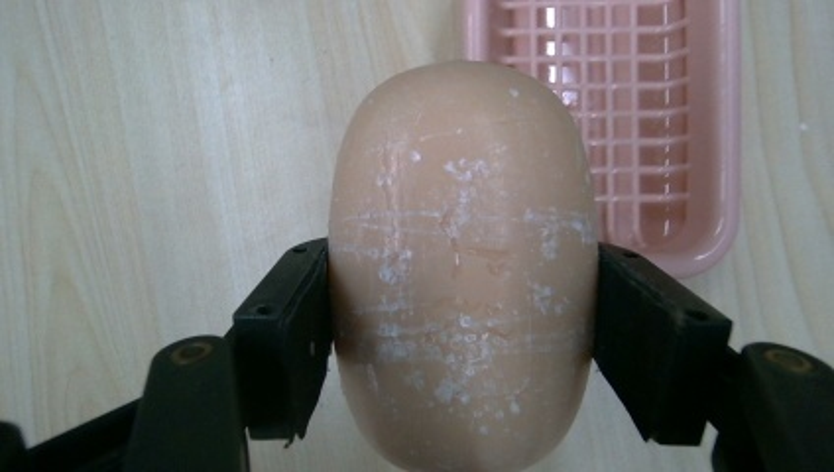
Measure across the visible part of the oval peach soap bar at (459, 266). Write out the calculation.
Real size ≈ 4.9 cm
Opposite edges: (329, 266), (595, 266)
Size in pixels = 595 − 329 = 266 px
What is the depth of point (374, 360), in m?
0.076
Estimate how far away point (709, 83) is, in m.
0.134
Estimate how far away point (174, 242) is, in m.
0.171
